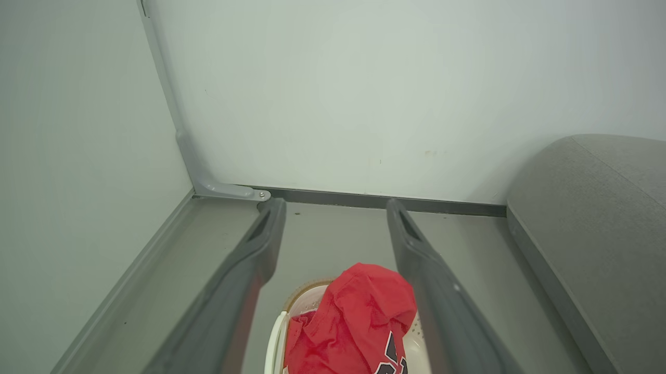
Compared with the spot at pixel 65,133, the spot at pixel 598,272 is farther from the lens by 79 mm.
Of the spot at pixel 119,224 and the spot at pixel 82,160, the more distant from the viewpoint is the spot at pixel 119,224.
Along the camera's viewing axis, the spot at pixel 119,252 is 457 mm out.
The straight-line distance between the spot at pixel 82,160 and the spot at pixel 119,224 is 136 mm.
